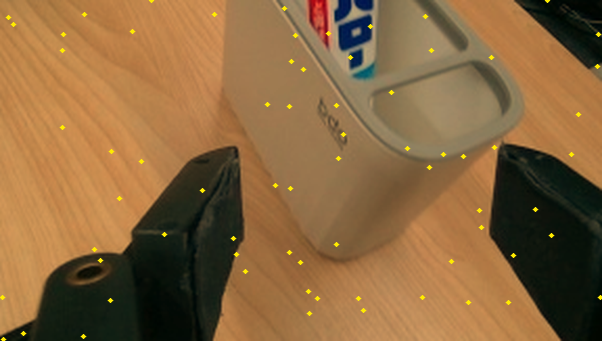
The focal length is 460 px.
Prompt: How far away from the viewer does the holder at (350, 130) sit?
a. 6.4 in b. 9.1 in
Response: a

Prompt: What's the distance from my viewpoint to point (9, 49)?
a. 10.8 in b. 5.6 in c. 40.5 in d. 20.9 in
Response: a

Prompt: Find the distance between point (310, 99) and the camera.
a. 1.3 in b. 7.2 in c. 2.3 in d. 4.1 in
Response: b

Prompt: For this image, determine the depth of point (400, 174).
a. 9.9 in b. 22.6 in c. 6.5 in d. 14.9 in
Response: c

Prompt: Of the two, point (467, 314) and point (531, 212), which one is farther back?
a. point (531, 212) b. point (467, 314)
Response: b

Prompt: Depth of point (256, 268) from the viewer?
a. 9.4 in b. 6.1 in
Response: a

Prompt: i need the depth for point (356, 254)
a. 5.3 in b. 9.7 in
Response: b

